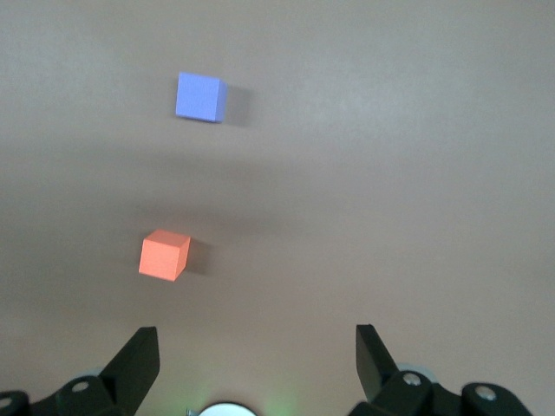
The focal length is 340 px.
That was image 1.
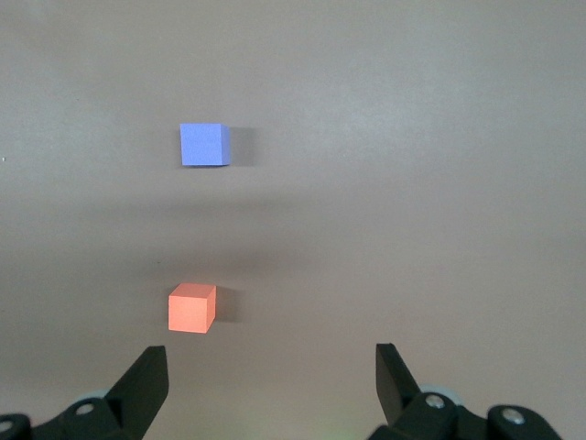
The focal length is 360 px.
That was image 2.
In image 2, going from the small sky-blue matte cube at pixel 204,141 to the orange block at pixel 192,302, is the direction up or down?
Down.

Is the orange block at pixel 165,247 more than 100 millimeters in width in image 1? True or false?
False.

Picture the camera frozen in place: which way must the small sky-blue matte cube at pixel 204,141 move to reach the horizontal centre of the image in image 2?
Right.

